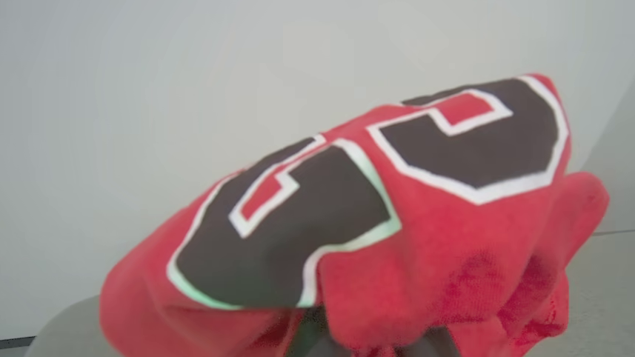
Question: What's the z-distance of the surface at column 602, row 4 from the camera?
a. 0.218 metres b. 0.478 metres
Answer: b

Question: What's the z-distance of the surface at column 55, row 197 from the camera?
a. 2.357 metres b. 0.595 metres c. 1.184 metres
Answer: b

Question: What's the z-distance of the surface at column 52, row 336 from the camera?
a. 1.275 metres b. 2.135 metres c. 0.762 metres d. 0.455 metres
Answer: d

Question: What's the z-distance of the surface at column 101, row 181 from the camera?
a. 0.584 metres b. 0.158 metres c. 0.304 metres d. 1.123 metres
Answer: a

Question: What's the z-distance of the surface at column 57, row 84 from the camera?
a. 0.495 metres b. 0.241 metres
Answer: a

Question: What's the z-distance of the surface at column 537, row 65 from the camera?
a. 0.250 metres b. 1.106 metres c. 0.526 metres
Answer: c

